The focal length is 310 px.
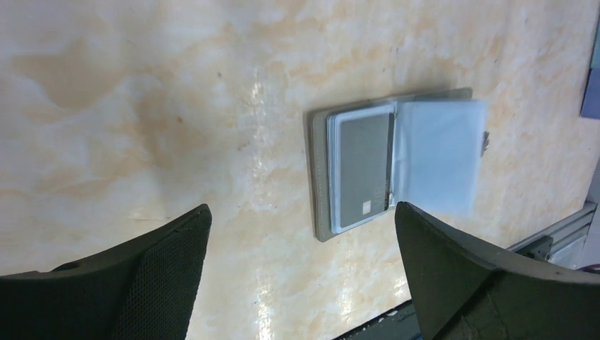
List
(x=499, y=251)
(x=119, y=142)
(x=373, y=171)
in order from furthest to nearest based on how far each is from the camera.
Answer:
(x=373, y=171) → (x=119, y=142) → (x=499, y=251)

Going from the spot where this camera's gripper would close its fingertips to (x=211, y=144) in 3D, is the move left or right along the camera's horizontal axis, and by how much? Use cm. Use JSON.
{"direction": "left", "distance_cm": 5.6}

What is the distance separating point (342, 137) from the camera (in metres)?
0.220

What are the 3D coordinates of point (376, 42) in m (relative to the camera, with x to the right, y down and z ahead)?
(0.053, -0.095, 0.226)

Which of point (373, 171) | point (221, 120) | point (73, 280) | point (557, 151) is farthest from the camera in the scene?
point (557, 151)

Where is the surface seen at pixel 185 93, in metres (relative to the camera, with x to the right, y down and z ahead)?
(-0.066, -0.042, 0.167)

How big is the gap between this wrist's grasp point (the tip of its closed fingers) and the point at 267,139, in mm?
70

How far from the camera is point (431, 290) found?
105 mm

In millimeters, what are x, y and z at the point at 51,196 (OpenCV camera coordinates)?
(-124, 13, 148)

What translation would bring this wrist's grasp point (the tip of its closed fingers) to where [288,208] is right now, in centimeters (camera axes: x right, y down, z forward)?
(-1.2, 0.9, 7.6)

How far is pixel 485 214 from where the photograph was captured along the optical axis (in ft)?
1.286

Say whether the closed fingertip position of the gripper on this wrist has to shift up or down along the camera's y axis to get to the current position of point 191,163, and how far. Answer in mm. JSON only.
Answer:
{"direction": "up", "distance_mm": 23}

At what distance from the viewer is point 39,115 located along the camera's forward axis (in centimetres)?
13.7

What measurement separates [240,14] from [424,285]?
164 mm

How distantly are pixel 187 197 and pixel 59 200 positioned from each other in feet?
0.200

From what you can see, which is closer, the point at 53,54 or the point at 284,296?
the point at 53,54

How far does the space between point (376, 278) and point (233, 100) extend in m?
0.226

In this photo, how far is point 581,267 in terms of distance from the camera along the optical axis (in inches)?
26.44

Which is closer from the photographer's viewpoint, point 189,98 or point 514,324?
point 514,324

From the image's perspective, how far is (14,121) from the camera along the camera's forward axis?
0.133m

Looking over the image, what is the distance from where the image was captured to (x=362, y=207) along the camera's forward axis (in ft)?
0.821

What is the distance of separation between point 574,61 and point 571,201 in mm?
282

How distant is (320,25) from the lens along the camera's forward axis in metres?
0.199

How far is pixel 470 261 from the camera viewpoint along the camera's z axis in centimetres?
8.1

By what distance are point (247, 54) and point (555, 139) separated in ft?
1.585

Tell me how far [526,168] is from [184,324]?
471mm

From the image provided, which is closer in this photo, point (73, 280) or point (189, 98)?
point (73, 280)
